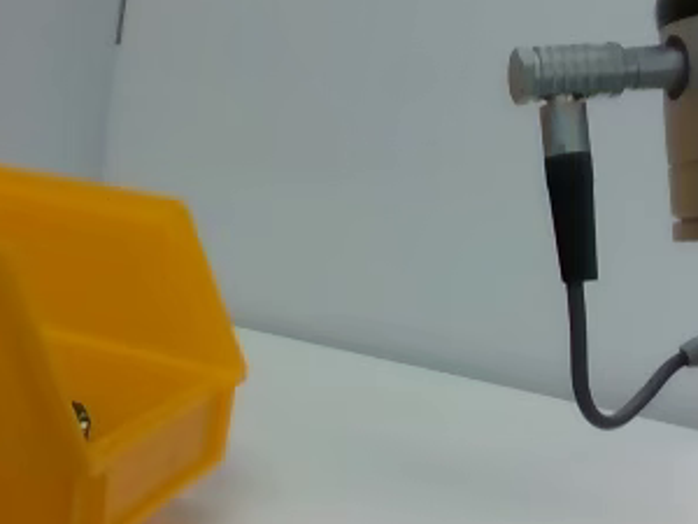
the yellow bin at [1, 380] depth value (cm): 41.7
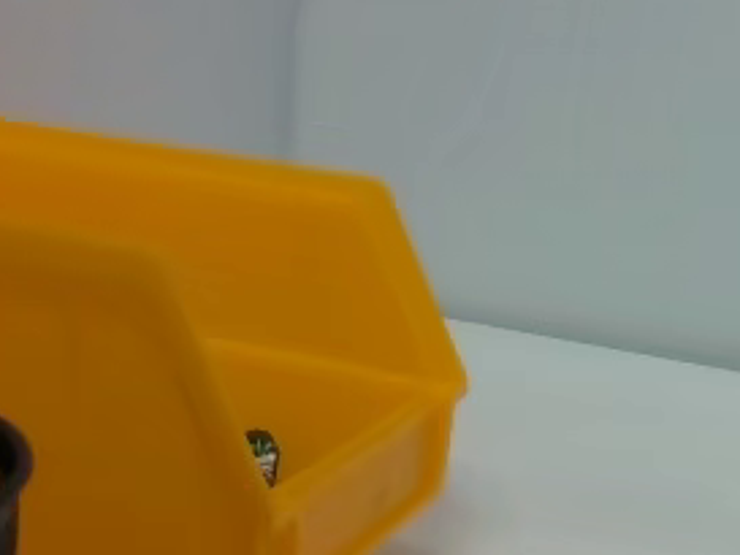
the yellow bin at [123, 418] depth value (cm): 41.2
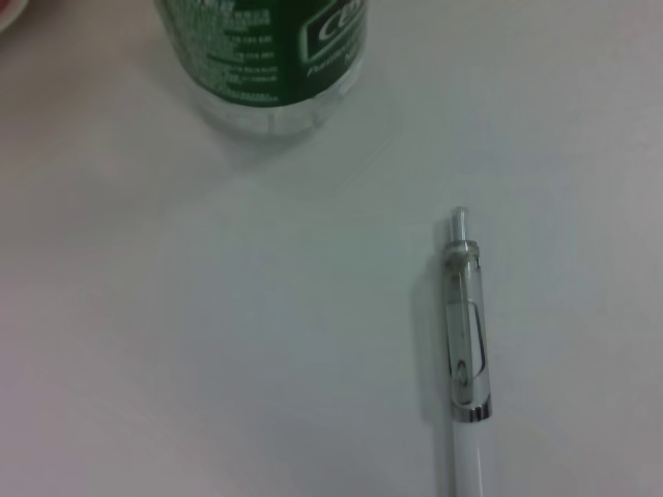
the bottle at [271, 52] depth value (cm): 15.7
